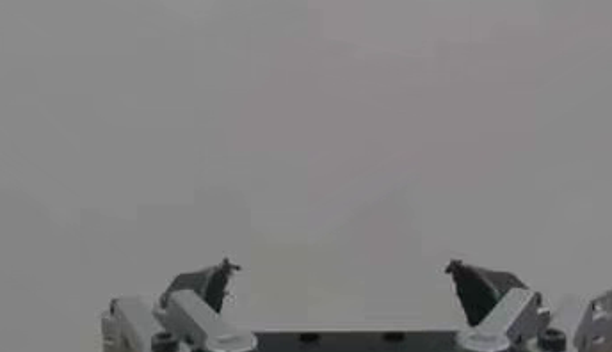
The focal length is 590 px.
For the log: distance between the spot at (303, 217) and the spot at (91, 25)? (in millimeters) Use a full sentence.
The distance of the spot at (303, 217) from the spot at (91, 25) is about 312 millimeters.

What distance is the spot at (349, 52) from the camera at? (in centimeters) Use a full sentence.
Relative to the camera, the spot at (349, 52) sits at a depth of 67.2 centimeters.

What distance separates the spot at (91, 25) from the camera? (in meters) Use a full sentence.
From the viewpoint of this photo, the spot at (91, 25) is 0.630 meters away.

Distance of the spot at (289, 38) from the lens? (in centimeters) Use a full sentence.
Relative to the camera, the spot at (289, 38) sits at a depth of 66.3 centimeters.

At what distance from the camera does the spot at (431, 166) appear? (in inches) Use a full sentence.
The spot at (431, 166) lies at roughly 26.6 inches from the camera.

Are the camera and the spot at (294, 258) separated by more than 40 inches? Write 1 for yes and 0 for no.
0

